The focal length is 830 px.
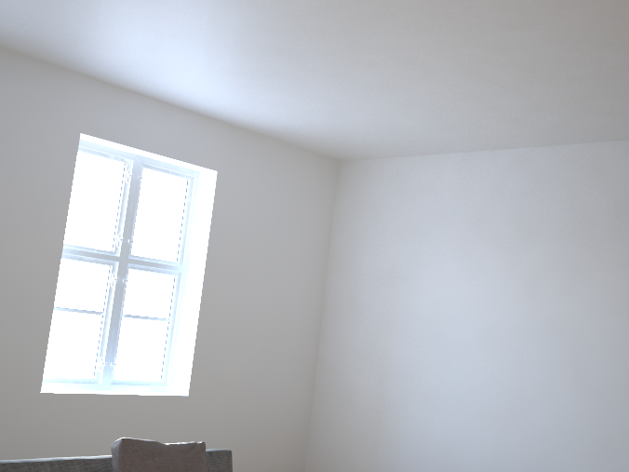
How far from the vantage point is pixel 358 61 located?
4.60m

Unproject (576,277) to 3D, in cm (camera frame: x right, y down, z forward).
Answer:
(181, 29, 570)

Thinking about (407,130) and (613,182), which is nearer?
(613,182)

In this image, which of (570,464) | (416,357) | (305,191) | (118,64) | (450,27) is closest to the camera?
(450,27)

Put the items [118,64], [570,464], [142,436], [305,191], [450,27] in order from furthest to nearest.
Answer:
1. [305,191]
2. [142,436]
3. [570,464]
4. [118,64]
5. [450,27]

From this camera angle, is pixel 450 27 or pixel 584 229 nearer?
pixel 450 27

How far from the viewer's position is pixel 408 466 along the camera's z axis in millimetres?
6399

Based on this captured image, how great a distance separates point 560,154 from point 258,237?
2429 mm

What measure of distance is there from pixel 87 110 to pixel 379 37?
2302mm

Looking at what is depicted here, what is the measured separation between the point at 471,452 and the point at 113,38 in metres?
3.80

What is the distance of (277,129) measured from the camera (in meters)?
6.44

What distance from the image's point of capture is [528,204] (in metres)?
6.04

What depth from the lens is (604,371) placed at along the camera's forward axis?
5465mm

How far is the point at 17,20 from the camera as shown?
4.55 m

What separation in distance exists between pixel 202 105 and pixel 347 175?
1787mm

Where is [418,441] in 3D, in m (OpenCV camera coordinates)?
(0.80, 1.58, 6.37)

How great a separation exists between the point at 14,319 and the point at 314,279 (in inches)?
108

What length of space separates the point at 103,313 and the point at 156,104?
5.07 ft

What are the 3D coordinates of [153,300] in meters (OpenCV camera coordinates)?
(-1.22, 0.48, 6.24)

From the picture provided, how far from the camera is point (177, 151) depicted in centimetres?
608

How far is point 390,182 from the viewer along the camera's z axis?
22.8 feet

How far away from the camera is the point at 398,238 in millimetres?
6801

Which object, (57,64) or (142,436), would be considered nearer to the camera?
(57,64)
